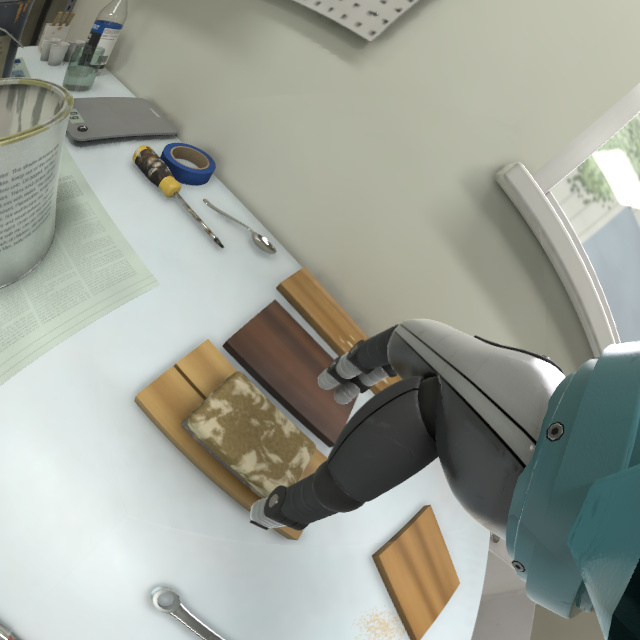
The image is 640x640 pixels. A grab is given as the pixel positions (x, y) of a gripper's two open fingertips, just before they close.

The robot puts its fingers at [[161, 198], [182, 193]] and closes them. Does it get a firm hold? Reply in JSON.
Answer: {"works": true}

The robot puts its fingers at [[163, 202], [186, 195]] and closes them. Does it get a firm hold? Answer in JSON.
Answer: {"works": true}

